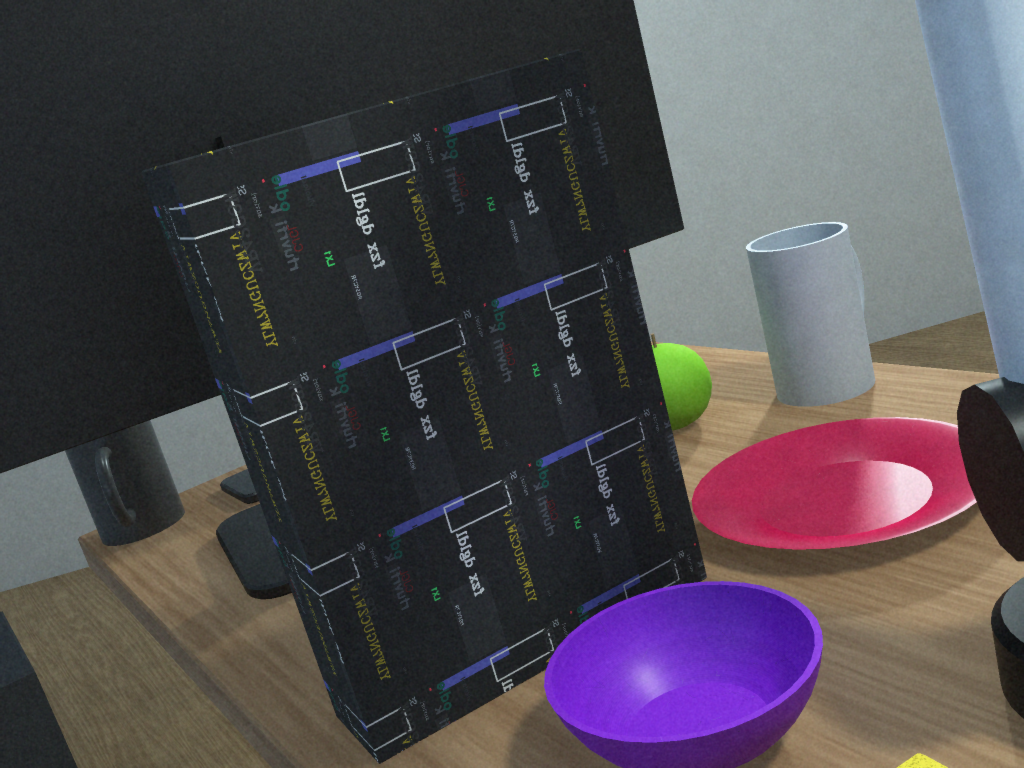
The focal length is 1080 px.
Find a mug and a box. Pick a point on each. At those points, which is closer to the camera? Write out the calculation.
Mug: pixel (127, 485), depth ≈ 84.9 cm
Box: pixel (436, 384), depth ≈ 47.1 cm
Depths: 47.1 < 84.9
Closer to the camera: box
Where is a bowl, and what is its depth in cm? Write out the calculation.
Location: (687, 675)
Edges: (545, 674), (817, 674)
Size in pixels = 817 - 545 = 272 px
Real size ≈ 10.9 cm
Distance from the camera = focal length · real size / size in pixels = 1080 · 10.9 / 272 = 43.3 cm
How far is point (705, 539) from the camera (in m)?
0.603
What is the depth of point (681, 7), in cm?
293.0
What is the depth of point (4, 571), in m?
3.165
